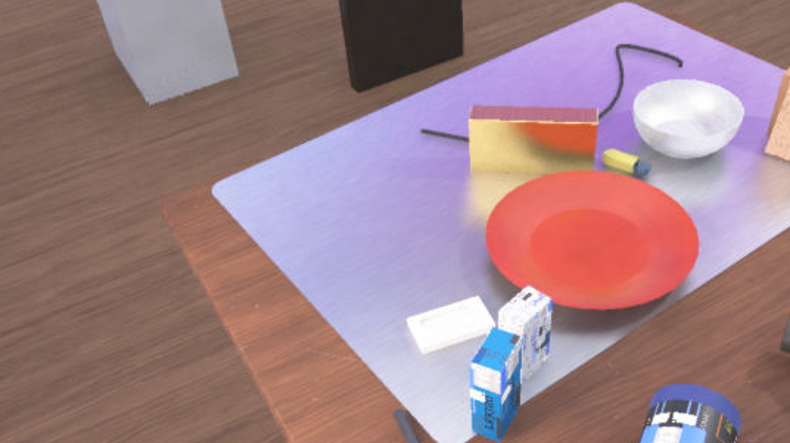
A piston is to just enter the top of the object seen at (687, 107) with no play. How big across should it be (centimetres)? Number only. 10.7
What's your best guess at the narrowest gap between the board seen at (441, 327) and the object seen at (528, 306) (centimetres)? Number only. 3.0
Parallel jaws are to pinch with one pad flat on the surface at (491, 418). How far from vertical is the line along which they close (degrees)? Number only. 90
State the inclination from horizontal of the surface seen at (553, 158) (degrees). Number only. 90
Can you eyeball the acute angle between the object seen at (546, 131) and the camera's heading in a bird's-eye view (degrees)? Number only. 76
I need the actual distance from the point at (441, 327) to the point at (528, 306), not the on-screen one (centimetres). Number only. 10.1
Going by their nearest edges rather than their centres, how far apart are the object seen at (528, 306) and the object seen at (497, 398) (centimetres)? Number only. 2.0
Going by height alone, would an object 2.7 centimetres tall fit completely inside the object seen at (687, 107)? yes
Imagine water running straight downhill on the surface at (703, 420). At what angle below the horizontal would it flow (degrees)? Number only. 11
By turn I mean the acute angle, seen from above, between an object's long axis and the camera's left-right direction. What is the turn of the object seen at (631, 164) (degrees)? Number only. 37
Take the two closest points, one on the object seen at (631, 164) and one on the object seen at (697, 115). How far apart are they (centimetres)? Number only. 1.9
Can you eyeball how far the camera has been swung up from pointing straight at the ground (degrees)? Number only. 50
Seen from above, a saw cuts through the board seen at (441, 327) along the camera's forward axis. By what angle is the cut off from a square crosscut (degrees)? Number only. 19
